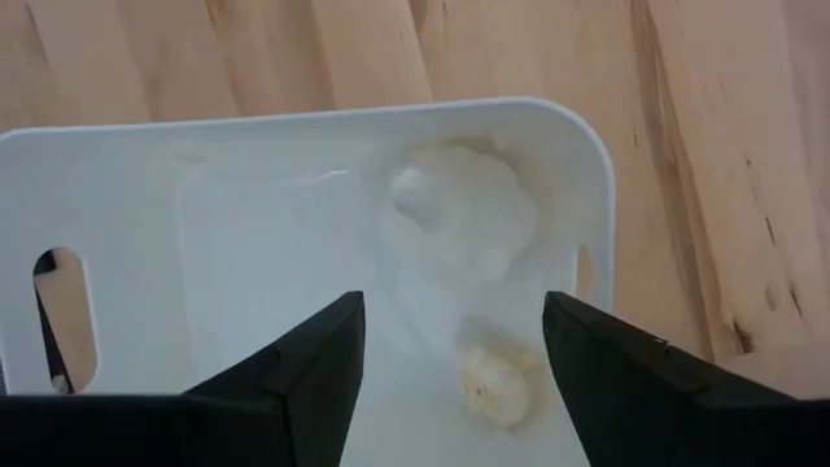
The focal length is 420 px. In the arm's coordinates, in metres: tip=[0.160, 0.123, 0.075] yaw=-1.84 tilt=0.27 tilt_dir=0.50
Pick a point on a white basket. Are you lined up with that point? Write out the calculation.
White basket: pixel (212, 214)
Where the gripper would land: (479, 247)
Error right in the picture ≈ -0.131 m
Error up in the picture ≈ 0.014 m
Picture right, in the arm's axes = (cos(yaw), sin(yaw)) = (cos(-1.84), sin(-1.84)) = (-0.266, -0.964)
Picture up, in the arm's axes = (-sin(yaw), cos(yaw)) = (0.964, -0.266)
Move = error right · picture right + error up · picture up = -0.131 · (-0.266, -0.964) + 0.014 · (0.964, -0.266) = (0.048, 0.123) m
New position = tip + move = (0.160, 0.123) + (0.048, 0.123) = (0.208, 0.246) m
Distance to move = √(0.048² + 0.123²) = 0.132 m
Lined up (within 0.02 m)? 0.132 ≥ 0.02, so no
